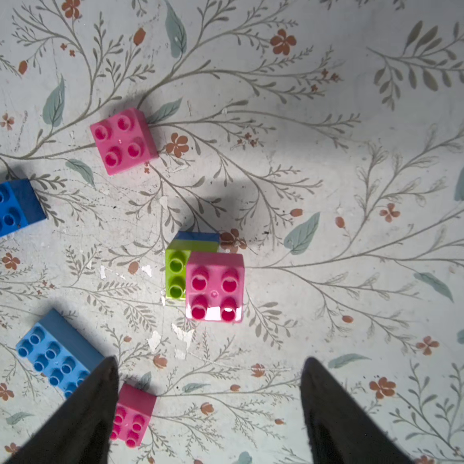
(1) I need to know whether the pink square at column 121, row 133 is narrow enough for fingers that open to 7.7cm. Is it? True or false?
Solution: True.
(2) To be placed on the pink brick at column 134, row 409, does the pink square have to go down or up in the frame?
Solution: Down.
